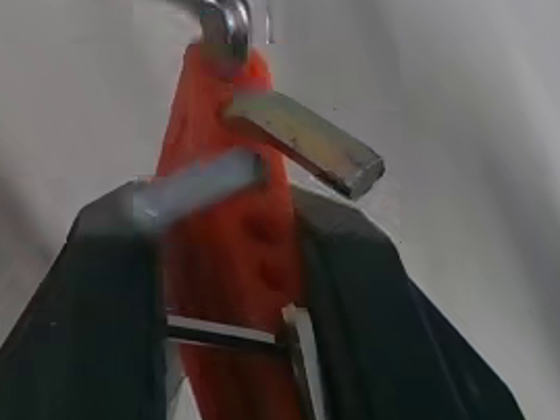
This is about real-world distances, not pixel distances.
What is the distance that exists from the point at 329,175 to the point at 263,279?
1.3 cm

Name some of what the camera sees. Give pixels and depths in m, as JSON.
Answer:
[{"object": "holder", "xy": [221, 271], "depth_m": 0.086}]

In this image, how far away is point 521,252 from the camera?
257mm

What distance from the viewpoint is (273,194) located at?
8.9cm

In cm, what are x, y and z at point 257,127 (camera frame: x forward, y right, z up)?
(9.1, -0.3, 0.9)

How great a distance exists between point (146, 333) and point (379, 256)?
0.025 meters

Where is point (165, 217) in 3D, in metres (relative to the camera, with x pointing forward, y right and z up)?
(0.084, -0.012, -0.001)

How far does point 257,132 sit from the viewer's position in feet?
0.299

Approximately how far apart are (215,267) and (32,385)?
0.026m

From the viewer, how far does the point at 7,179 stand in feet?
0.374

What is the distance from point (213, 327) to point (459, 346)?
0.074ft

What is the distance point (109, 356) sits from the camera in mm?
67

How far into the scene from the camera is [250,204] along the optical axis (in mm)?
88

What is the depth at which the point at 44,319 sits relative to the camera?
7.0 cm

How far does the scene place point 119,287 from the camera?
7.3cm
